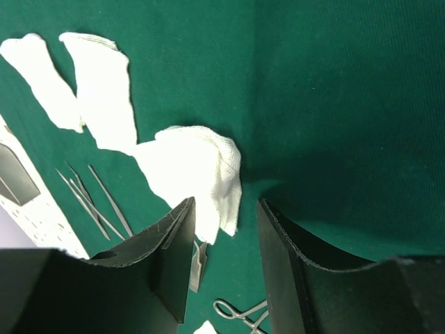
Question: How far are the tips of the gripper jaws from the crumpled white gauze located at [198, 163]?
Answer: 2.7 centimetres from the fingertips.

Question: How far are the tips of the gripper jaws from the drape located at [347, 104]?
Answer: 7.8 centimetres from the fingertips.

